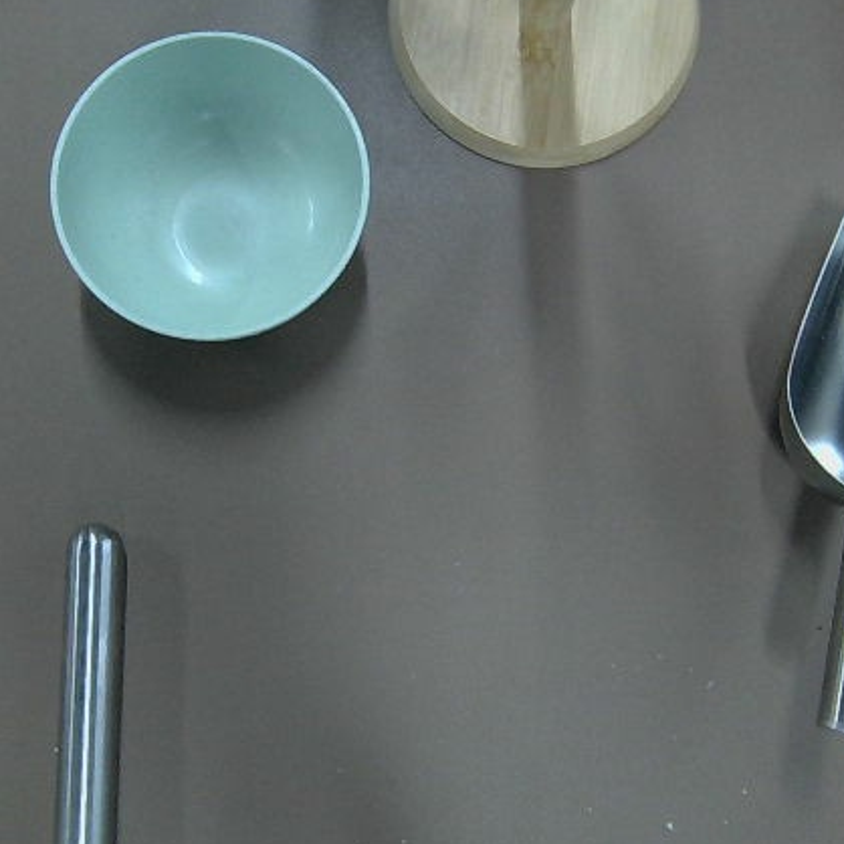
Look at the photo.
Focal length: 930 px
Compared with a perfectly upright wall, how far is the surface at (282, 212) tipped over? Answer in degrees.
73 degrees

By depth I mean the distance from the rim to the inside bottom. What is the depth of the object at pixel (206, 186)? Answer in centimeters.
5.0 centimetres

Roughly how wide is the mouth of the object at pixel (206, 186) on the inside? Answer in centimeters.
12.6 centimetres

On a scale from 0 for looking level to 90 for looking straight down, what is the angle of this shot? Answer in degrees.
83 degrees

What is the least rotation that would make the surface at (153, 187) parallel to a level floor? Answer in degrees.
41 degrees

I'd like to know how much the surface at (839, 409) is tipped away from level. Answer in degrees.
10 degrees

